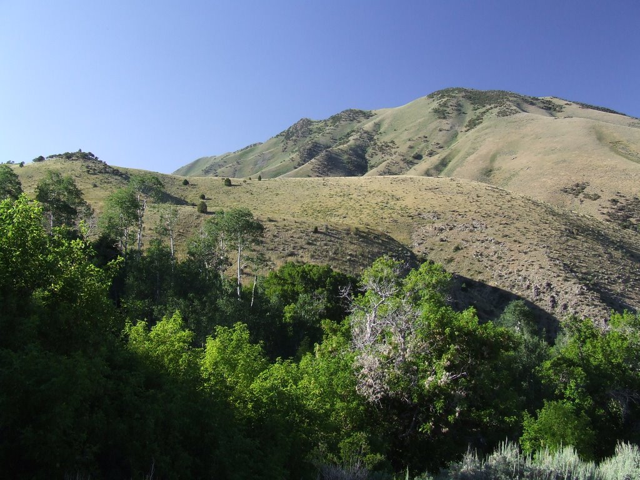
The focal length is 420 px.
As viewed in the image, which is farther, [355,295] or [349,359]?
[355,295]

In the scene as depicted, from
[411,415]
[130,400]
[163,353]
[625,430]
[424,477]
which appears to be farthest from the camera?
[625,430]

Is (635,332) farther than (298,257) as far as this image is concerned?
No

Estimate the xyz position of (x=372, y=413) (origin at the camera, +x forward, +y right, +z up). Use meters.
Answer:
(16.17, 2.01, -6.61)

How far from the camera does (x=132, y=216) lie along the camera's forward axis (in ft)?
129

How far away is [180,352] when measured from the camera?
13.5m

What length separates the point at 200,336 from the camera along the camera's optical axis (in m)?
26.8

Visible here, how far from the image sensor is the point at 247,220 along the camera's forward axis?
132ft

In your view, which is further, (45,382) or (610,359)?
(610,359)

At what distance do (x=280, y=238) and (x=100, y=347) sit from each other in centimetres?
4578

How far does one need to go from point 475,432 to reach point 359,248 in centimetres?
3989

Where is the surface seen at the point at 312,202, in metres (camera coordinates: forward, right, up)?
(77.31, -1.42, 6.89)

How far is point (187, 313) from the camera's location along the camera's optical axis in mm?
27297

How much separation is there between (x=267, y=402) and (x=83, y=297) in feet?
18.6

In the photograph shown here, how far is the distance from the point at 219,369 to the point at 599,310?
152ft

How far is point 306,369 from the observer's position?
17891 millimetres

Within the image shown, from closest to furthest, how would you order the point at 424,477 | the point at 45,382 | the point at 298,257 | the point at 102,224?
the point at 45,382
the point at 424,477
the point at 102,224
the point at 298,257

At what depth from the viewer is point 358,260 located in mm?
53875

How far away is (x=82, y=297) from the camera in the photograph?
10.5 metres

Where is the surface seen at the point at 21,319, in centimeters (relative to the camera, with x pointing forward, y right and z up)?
(847, -595, -159)

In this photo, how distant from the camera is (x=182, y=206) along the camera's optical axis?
63375 millimetres

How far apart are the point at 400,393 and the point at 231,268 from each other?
35259mm

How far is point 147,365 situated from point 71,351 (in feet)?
8.07
